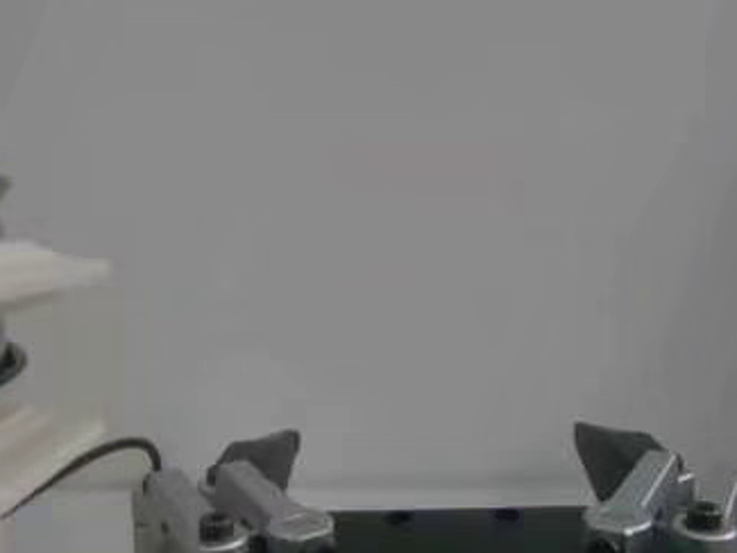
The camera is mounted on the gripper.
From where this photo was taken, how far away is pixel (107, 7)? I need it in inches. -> 22.0 in.
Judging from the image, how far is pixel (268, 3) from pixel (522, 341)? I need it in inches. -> 13.0 in.
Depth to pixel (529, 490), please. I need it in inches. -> 23.8 in.
